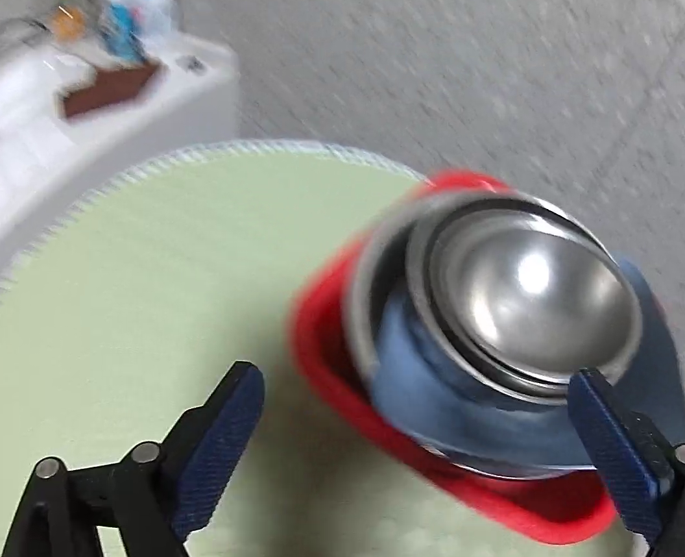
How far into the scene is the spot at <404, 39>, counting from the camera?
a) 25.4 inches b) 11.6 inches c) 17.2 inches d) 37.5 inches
c)

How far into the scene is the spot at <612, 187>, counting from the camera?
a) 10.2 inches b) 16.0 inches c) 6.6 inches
b)

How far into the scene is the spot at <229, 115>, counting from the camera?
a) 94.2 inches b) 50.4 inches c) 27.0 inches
c)

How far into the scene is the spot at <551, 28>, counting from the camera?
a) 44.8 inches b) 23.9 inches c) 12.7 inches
c)

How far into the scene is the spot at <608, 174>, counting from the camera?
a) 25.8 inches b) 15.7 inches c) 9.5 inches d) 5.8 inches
b)

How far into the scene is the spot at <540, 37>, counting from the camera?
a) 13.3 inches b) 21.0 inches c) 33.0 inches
a)

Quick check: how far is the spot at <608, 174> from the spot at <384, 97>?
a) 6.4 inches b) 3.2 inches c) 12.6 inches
c)

